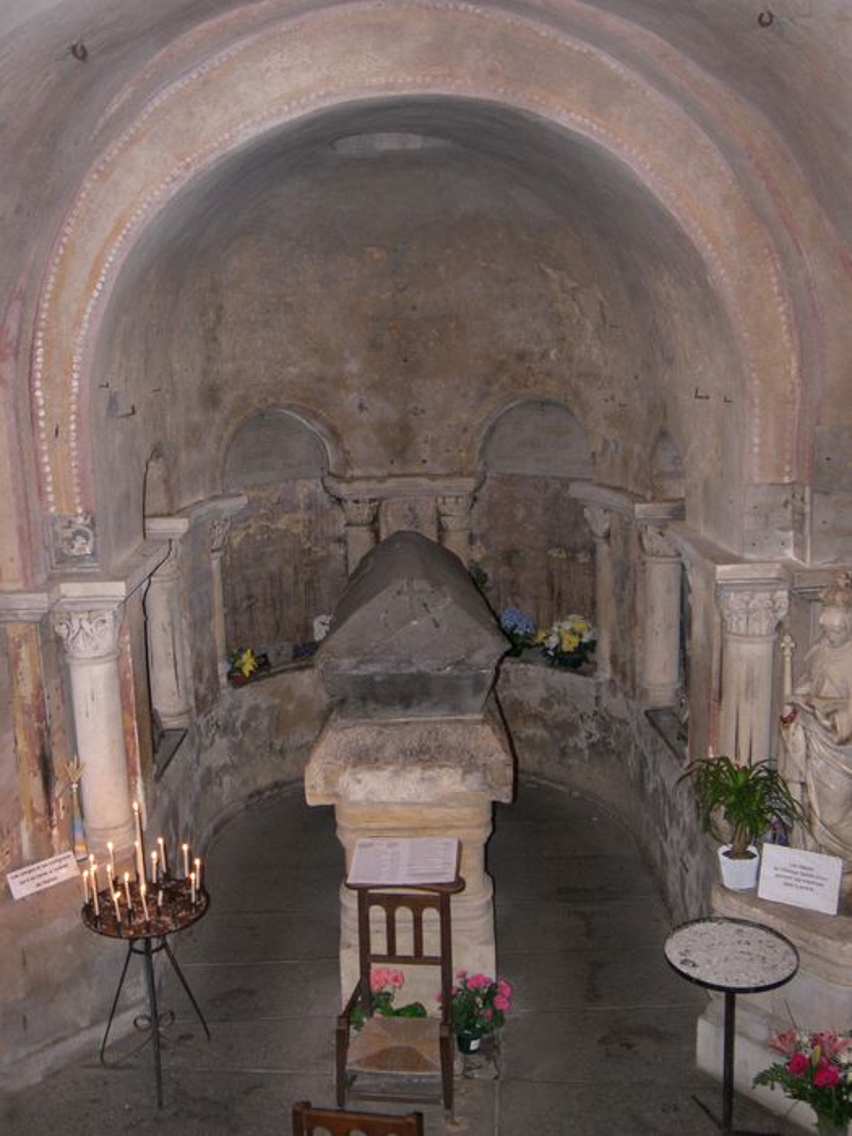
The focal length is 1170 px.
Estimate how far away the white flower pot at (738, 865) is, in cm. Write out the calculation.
Opposite edges: (730, 844), (730, 890)
Physical size ~ 25.4 cm
Apparent size = 890 - 844 = 46 px
Depth = focal length * physical size / apparent size = 1170 * 25.4 / 46 = 646.0 cm
